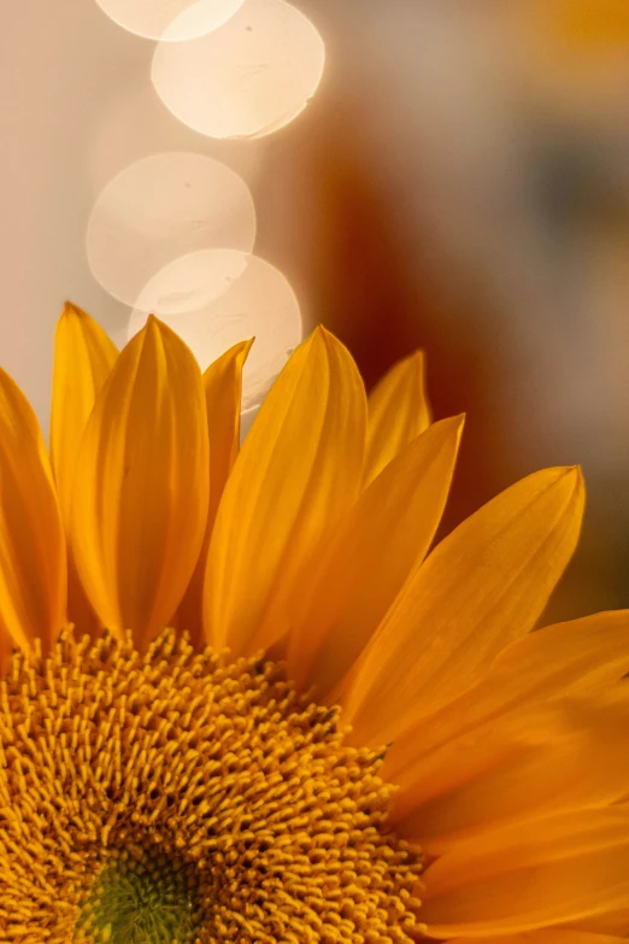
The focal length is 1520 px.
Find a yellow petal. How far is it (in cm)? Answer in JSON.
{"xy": [142, 486], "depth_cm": 23.9}
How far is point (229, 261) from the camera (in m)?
0.262
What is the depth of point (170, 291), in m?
0.259
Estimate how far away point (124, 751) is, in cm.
23.1
